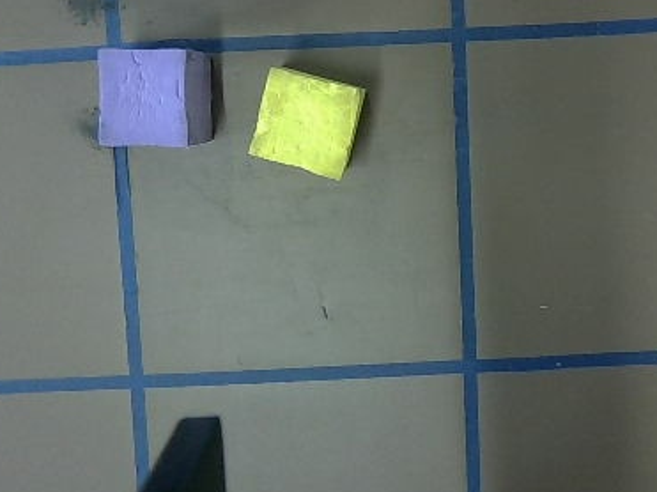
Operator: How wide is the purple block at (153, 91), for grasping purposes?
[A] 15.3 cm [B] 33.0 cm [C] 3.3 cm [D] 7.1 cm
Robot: [D]
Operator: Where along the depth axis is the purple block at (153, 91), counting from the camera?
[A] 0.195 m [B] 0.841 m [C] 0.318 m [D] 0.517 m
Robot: [D]
